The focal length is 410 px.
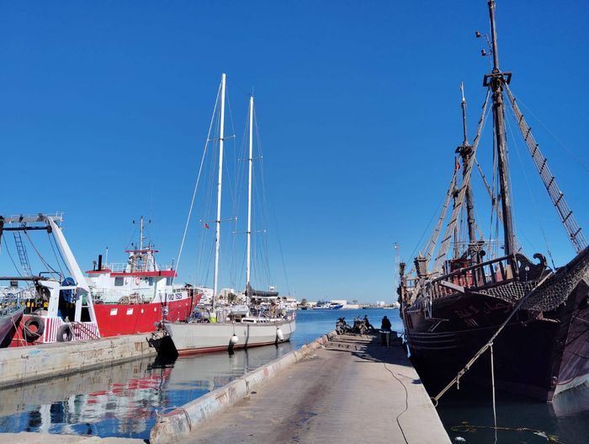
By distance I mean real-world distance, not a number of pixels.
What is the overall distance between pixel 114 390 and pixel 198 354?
1131 centimetres

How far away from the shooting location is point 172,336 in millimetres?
26109

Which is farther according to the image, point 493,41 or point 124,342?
point 124,342

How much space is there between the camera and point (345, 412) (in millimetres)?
8414

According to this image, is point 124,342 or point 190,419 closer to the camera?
point 190,419

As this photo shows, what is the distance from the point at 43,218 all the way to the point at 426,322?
2210 cm

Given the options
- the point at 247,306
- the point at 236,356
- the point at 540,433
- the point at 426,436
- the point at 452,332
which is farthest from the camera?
the point at 247,306

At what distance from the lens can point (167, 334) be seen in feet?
95.3

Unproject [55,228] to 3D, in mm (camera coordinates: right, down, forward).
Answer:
(-14163, 400, 24516)

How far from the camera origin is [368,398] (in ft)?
31.6

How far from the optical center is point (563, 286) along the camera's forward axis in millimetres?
11398

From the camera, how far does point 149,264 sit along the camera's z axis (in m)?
39.1

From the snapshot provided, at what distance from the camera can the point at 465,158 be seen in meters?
28.0

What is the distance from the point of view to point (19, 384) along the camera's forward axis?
16484mm

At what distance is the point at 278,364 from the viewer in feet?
44.2

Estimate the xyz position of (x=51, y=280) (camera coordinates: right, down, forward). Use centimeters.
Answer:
(-1324, 321, 2252)

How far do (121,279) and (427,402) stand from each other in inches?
1255

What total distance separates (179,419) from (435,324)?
12.6 meters

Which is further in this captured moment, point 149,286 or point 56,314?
point 149,286

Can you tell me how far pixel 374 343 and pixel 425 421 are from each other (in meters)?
16.2

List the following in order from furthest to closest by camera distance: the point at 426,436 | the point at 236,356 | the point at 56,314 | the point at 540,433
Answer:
1. the point at 236,356
2. the point at 56,314
3. the point at 540,433
4. the point at 426,436

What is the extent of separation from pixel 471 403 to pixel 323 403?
274 inches

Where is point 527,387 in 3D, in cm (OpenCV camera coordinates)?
(744, 528, 1321)
